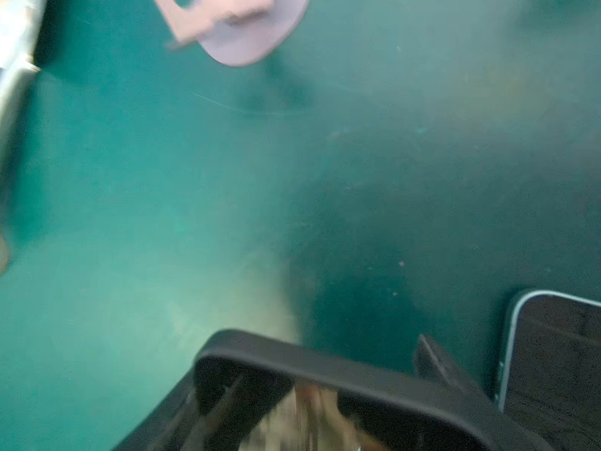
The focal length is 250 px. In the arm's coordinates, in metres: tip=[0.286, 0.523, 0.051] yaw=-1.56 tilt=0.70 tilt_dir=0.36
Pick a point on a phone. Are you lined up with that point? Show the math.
Phone: at (586, 384)
Where the gripper would land if it went straight down: (331, 328)
Gap right in the image ~ 0.099 m
Gap up in the image ~ -0.013 m
Image right, in the arm's axes = (cos(yaw), sin(yaw)) = (cos(-1.56), sin(-1.56)) = (0.011, -1.000)
Image up, in the arm's axes = (-sin(yaw), cos(yaw)) = (1.000, 0.011)
Move = gap right * image right + gap up * image up = 0.099 * (0.011, -1.000) + (-0.013) * (1.000, 0.011) = (-0.012, -0.099) m
Goal = tip + move = (0.286, 0.523) + (-0.012, -0.099) = (0.274, 0.424) m
Length of the move = sqrt((-0.012)**2 + (-0.099)**2) = 0.100 m
Lined up (within 0.02 m)? 0.100 >= 0.02, so no
